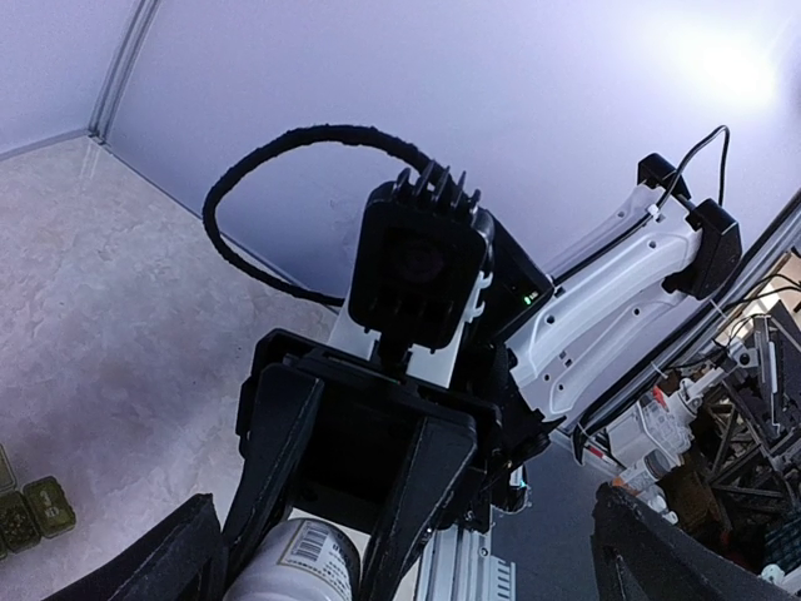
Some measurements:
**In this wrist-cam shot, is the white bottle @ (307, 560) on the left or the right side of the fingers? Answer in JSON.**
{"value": "left"}

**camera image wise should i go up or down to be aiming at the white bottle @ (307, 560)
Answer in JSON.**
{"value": "down"}

